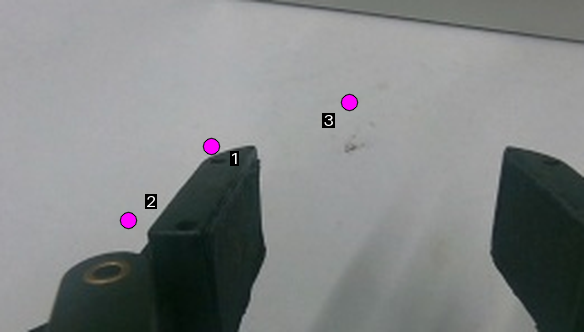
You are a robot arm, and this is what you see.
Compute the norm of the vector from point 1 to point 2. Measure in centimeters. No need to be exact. Approx. 3cm
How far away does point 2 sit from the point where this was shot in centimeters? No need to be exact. Approx. 15cm
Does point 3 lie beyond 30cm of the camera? No
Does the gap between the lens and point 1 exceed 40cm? No
